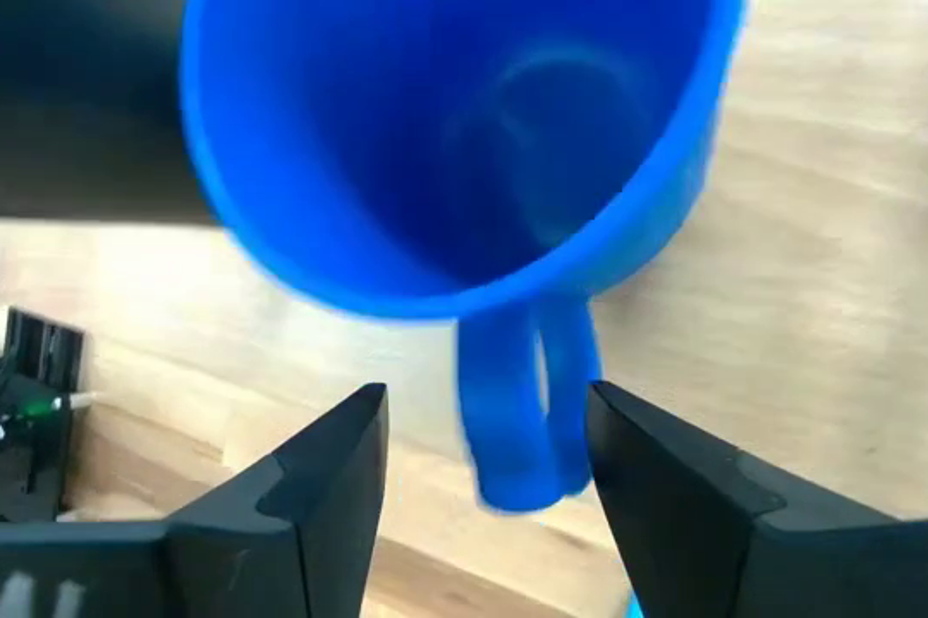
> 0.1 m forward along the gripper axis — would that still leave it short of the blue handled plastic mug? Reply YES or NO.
NO
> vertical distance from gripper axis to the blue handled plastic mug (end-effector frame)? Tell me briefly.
A correction of 0.043 m up.
